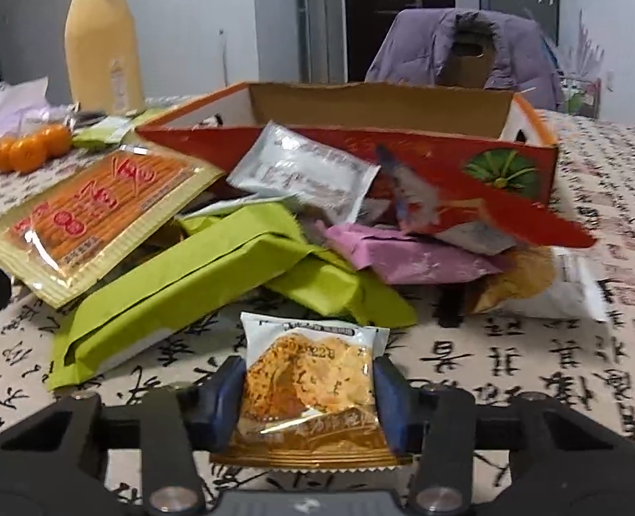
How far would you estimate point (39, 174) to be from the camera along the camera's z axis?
0.498 metres

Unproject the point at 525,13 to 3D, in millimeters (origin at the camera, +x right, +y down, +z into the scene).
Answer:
(1421, -1660, 2516)

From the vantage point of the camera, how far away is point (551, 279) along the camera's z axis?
21.5 centimetres

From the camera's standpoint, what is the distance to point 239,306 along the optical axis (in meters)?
0.245

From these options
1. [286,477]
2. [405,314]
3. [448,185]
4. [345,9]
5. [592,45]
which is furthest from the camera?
[345,9]

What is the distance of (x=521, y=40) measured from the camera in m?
1.105

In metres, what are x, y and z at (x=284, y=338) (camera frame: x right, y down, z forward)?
(-0.011, 0.027, 0.153)

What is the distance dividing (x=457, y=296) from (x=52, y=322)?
0.786ft

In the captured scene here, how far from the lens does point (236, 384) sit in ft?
0.390

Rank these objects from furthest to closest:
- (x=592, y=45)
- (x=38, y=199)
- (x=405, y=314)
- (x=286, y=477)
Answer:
(x=592, y=45) > (x=38, y=199) > (x=405, y=314) > (x=286, y=477)

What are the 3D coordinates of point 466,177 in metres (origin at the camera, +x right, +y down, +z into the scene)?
(0.062, -0.033, 0.181)

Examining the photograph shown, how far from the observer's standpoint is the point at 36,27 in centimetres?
301.8

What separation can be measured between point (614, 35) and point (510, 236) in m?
2.004

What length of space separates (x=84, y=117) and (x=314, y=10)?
12.021ft

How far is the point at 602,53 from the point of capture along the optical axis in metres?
1.648

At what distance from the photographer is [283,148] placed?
11.65 inches

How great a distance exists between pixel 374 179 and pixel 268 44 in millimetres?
2987

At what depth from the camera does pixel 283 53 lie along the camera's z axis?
3158 mm

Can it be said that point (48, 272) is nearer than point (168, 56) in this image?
Yes

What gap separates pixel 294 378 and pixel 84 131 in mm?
581

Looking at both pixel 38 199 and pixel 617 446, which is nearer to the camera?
pixel 617 446

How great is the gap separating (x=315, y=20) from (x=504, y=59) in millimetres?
3090

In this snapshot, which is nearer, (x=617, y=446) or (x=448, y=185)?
(x=617, y=446)
